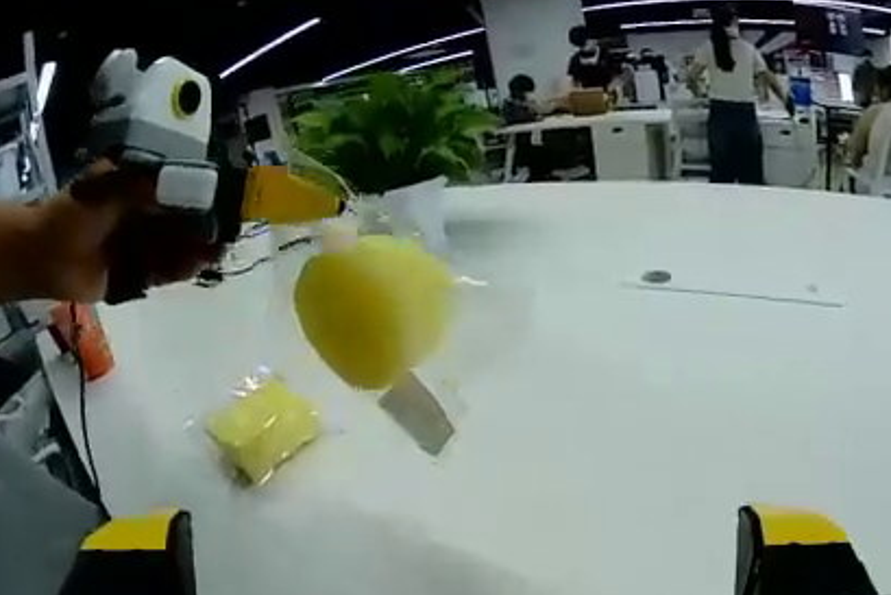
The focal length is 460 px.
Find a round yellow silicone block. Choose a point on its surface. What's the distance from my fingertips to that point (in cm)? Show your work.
Where the fingertips would meet: at (503, 502), depth ≈ 12.8 cm
Round yellow silicone block: at (371, 299), depth ≈ 20.8 cm
Ahead = object depth − fingertip depth = 20.8 − 12.8 = 8.0 cm
Right of the fingertips ≈ -5.4 cm
Down from the fingertips ≈ -6.2 cm
Total distance = √(ahead² + right² + down²) = √(8.0² + (-5.4)² + (-6.2)²) = 11.5 cm
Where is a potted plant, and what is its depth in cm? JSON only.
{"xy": [397, 138], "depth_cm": 68.2}
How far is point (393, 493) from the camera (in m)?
0.320
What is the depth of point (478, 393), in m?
0.419
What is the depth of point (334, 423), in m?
0.412
